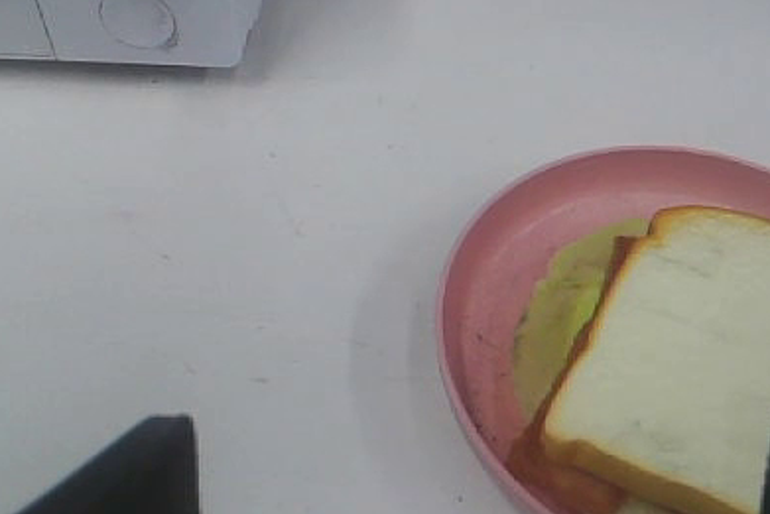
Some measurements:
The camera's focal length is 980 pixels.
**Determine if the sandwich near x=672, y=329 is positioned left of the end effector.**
no

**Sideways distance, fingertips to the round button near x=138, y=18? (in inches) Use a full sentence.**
Seen from the wrist camera, the round button near x=138, y=18 is offset from the fingertips by 6.3 in to the left.

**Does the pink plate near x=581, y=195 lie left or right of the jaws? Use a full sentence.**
To center on the pink plate near x=581, y=195, the arm must translate right.

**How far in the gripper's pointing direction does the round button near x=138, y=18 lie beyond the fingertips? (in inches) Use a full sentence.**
Counting only the direction the gripper points, the round button near x=138, y=18 is ahead of the jaw tips by 15.4 in.

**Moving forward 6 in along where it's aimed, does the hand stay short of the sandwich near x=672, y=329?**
yes

